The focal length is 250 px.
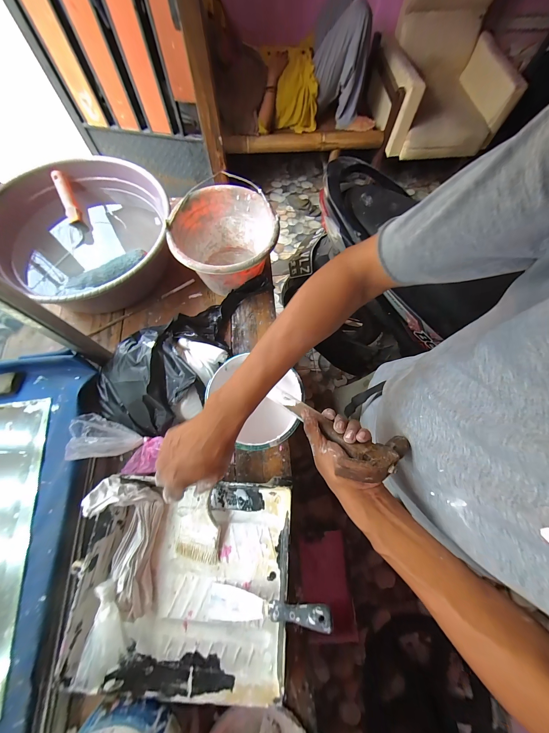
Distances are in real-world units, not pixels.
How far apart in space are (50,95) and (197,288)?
1.509 meters

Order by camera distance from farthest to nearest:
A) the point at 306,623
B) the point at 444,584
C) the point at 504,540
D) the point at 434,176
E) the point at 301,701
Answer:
1. the point at 434,176
2. the point at 301,701
3. the point at 306,623
4. the point at 444,584
5. the point at 504,540

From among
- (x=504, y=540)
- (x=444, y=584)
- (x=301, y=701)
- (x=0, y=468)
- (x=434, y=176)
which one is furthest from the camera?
(x=434, y=176)

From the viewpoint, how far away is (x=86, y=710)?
411 mm

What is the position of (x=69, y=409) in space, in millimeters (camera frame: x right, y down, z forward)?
(-416, 87, 508)

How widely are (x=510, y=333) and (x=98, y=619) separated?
26.41 inches

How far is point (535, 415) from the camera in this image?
20.6 centimetres

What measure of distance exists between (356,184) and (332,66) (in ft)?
5.051

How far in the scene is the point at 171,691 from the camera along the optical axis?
37.6 cm

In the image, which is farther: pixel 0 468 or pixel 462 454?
pixel 0 468

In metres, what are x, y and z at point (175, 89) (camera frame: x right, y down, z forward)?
(-0.454, -1.266, 1.148)

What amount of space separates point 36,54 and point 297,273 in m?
1.509

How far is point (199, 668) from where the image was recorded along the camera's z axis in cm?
41.0

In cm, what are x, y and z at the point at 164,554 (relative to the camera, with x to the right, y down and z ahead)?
(-21.1, 35.8, 48.0)

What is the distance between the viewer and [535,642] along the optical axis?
206mm

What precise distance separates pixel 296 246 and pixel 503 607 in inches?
72.85

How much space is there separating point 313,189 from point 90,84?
1404 millimetres

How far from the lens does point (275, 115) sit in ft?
5.306

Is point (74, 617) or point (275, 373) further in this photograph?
point (74, 617)

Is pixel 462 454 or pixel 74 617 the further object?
pixel 74 617

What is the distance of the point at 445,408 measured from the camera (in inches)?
10.50

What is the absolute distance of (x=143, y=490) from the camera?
1.544 feet

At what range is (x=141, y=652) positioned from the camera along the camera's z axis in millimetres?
430
